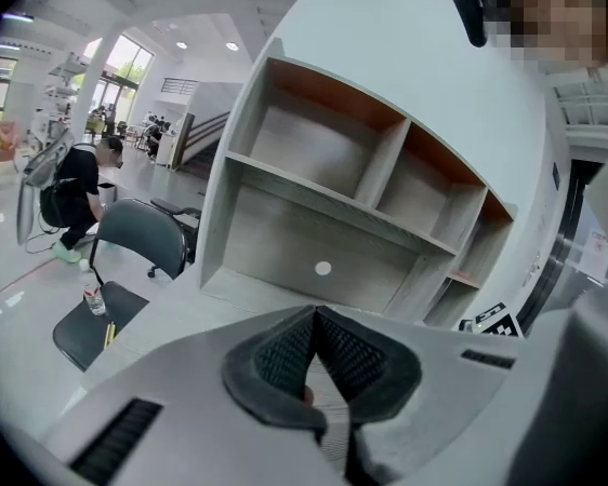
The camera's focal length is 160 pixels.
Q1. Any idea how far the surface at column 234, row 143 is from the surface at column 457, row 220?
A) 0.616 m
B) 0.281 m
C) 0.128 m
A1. A

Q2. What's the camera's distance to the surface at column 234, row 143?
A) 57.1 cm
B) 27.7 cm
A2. B

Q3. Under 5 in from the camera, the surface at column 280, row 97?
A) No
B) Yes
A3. A

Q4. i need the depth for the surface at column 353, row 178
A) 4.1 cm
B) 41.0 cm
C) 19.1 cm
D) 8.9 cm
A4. B

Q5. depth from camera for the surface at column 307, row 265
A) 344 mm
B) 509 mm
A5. B

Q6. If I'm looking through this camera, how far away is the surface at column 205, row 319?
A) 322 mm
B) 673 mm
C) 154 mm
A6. A

